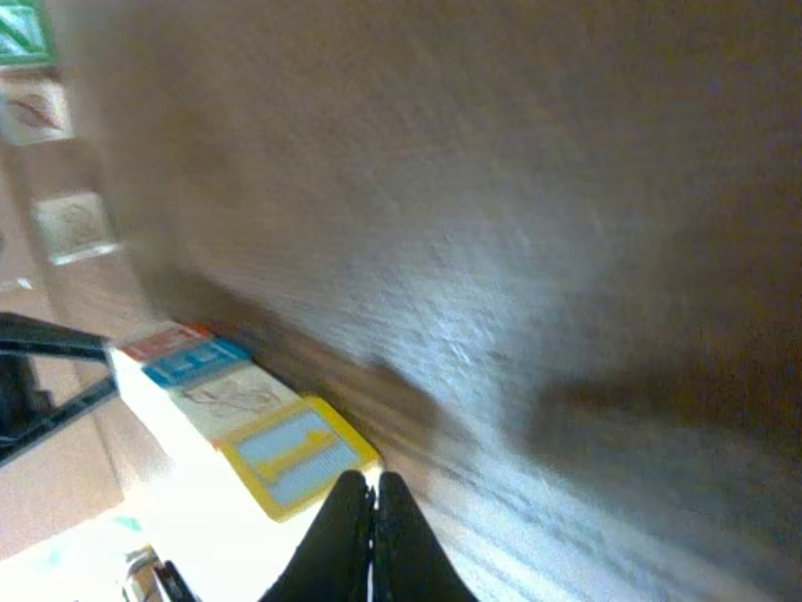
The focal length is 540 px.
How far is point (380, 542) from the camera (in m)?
0.072
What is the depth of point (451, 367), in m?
0.098
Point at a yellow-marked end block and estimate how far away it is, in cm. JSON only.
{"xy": [293, 450], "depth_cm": 13.1}
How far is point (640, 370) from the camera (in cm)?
6.8
